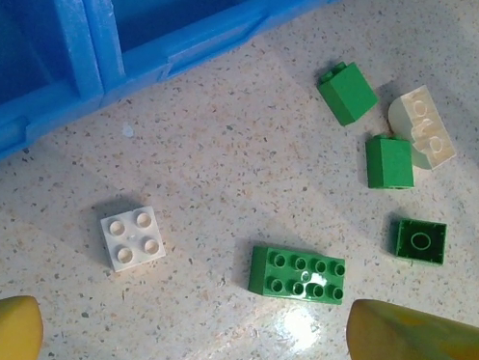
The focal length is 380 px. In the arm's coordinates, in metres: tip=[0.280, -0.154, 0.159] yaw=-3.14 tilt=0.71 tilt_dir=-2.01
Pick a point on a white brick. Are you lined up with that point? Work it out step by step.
White brick: at (132, 236)
Going straight down, the gripper lands at: (112, 272)
Offset right in the image: about 0.007 m
Offset up in the image: about 0.021 m
Image right, in the arm's axes = (cos(yaw), sin(yaw)) = (cos(-3.14), sin(-3.14)) = (-1.000, -0.002)
Image up, in the arm's axes = (-sin(yaw), cos(yaw)) = (0.002, -1.000)
Move = offset right * image right + offset up * image up = 0.007 * (-1.000, -0.002) + 0.021 * (0.002, -1.000) = (-0.007, -0.021) m
New position = tip + move = (0.280, -0.154) + (-0.007, -0.021) = (0.273, -0.175) m
Distance to move = sqrt((-0.007)^2 + (-0.021)^2) = 0.022 m
Lined up (within 0.02 m)? 0.022 >= 0.02, so no
